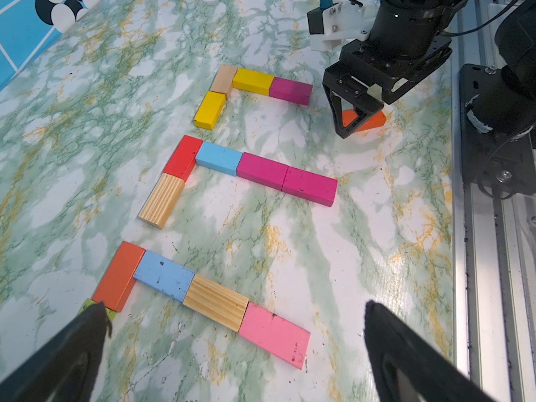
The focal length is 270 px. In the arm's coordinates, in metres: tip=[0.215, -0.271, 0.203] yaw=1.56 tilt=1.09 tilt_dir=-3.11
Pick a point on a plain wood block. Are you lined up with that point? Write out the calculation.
Plain wood block: at (210, 299)
Going straight down, the gripper lands at: (246, 348)
Offset right in the picture ≈ -0.034 m
Offset up in the picture ≈ 0.038 m
Picture right, in the arm's axes = (cos(yaw), sin(yaw)) = (cos(1.56), sin(1.56)) = (0.011, 1.000)
Picture up, in the arm's axes = (-sin(yaw), cos(yaw)) = (-1.000, 0.011)
Move = offset right × picture right + offset up × picture up = -0.034 × (0.011, 1.000) + 0.038 × (-1.000, 0.011) = (-0.038, -0.034) m
Target = tip + move = (0.215, -0.271) + (-0.038, -0.034) = (0.177, -0.305) m
Distance to move = √((-0.038)² + (-0.034)²) = 0.051 m
Lined up (within 0.02 m)? 0.051 ≥ 0.02, so no
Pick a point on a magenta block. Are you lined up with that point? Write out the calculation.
Magenta block: at (311, 186)
Going straight down, the gripper lands at: (246, 348)
Offset right in the picture ≈ 0.081 m
Offset up in the picture ≈ 0.150 m
Picture right, in the arm's axes = (cos(yaw), sin(yaw)) = (cos(1.56), sin(1.56)) = (0.011, 1.000)
Picture up, in the arm's axes = (-sin(yaw), cos(yaw)) = (-1.000, 0.011)
Move = offset right × picture right + offset up × picture up = 0.081 × (0.011, 1.000) + 0.150 × (-1.000, 0.011) = (-0.149, 0.083) m
Target = tip + move = (0.215, -0.271) + (-0.149, 0.083) = (0.066, -0.188) m
Distance to move = √((-0.149)² + 0.083²) = 0.171 m
Lined up (within 0.02 m)? 0.171 ≥ 0.02, so no
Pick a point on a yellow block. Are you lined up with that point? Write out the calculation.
Yellow block: at (213, 105)
Going straight down, the gripper lands at: (246, 348)
Offset right in the picture ≈ -0.039 m
Offset up in the picture ≈ 0.285 m
Picture right, in the arm's axes = (cos(yaw), sin(yaw)) = (cos(1.56), sin(1.56)) = (0.011, 1.000)
Picture up, in the arm's axes = (-sin(yaw), cos(yaw)) = (-1.000, 0.011)
Move = offset right × picture right + offset up × picture up = -0.039 × (0.011, 1.000) + 0.285 × (-1.000, 0.011) = (-0.285, -0.036) m
Target = tip + move = (0.215, -0.271) + (-0.285, -0.036) = (-0.070, -0.307) m
Distance to move = √((-0.285)² + (-0.036)²) = 0.287 m
Lined up (within 0.02 m)? 0.287 ≥ 0.02, so no
